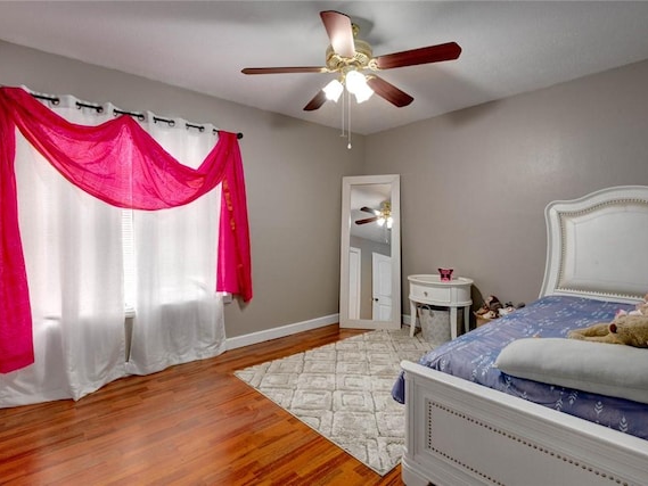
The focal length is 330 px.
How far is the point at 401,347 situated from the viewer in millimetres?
3349

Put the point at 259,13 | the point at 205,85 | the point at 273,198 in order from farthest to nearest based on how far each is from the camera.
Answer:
1. the point at 273,198
2. the point at 205,85
3. the point at 259,13

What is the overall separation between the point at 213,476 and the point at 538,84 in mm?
3817

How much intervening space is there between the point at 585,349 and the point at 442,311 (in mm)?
2241

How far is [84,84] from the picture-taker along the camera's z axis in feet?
8.40

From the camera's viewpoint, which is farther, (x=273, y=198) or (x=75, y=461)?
(x=273, y=198)

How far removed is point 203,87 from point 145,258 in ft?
5.31

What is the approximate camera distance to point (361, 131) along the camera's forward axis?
445cm

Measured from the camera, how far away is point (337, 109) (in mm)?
3630

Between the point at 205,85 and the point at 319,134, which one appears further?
the point at 319,134

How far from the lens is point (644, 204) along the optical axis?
2485 mm

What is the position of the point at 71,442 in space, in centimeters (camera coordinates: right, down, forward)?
(-145, 114, 192)

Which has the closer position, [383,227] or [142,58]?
[142,58]

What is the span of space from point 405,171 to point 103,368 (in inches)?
144

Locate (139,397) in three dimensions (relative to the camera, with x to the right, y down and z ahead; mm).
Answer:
(-1341, 1126, 2422)

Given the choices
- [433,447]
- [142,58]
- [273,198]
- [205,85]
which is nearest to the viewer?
[433,447]

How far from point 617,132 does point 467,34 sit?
1.59 m

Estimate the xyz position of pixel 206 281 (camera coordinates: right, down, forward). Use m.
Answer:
(-1.11, 0.37, 3.15)

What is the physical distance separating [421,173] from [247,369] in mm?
2890

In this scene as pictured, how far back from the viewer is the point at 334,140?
4.26m

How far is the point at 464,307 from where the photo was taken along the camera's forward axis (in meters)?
3.46

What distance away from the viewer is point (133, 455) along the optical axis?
1799 mm

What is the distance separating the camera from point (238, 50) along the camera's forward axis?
239 cm
